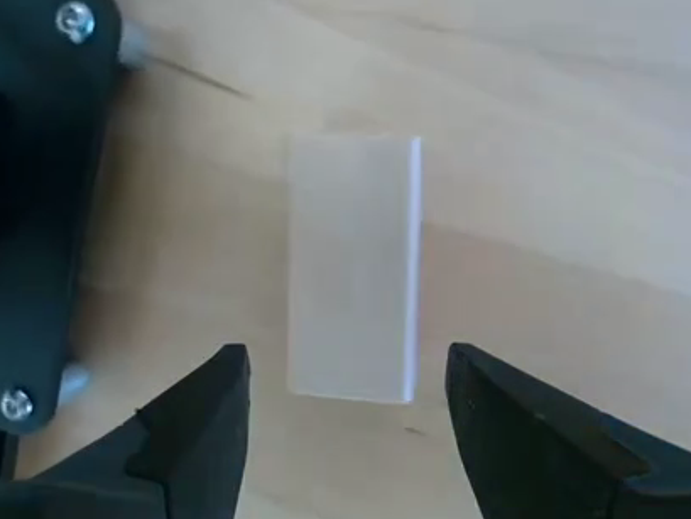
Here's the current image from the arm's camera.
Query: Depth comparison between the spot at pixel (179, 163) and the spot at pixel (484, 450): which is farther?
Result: the spot at pixel (179, 163)
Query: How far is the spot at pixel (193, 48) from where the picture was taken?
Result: 157 millimeters
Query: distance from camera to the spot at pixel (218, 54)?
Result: 156 millimeters
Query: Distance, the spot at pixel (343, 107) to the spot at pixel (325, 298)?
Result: 54 millimeters
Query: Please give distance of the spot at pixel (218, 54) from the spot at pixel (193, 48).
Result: 8 millimeters
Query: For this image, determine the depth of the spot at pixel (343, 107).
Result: 151 millimeters
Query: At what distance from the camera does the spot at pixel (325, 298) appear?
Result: 159 millimeters
